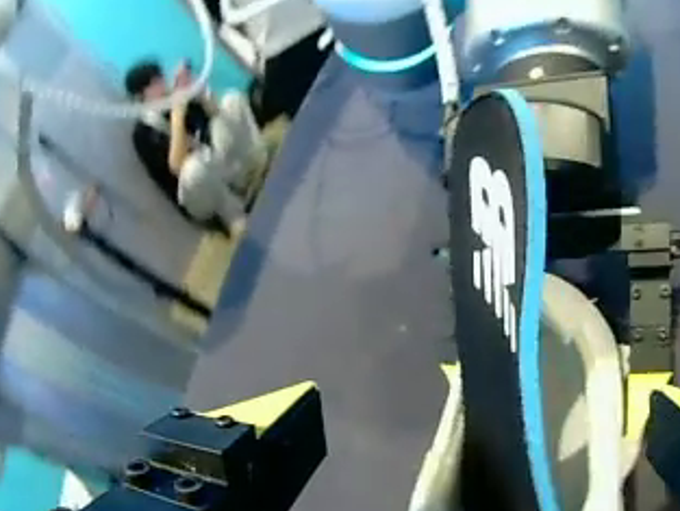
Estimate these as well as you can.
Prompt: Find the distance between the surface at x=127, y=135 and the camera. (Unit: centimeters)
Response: About 213.1 cm.

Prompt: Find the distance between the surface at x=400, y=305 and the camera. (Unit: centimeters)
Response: About 35.0 cm.

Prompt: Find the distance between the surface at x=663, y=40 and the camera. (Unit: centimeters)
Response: About 29.6 cm.

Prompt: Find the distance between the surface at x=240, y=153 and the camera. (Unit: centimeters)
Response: About 230.4 cm.

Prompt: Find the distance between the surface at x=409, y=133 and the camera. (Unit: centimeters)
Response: About 45.0 cm.

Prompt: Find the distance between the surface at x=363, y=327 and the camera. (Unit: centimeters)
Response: About 36.4 cm.

